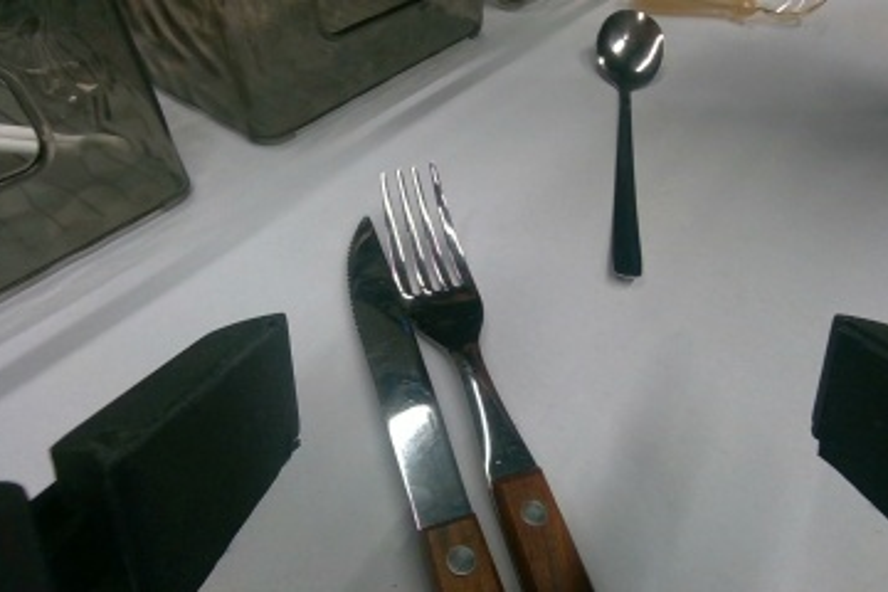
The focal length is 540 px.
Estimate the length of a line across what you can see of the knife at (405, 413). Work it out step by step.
Physical size: about 1.3 cm
Opposite edges: (385, 420), (434, 403)
Size in pixels = sqrt((434 - 385)^2 + (420 - 403)^2) = 52 px
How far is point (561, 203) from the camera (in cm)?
20.8
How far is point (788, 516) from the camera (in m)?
0.138
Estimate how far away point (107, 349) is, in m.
0.147
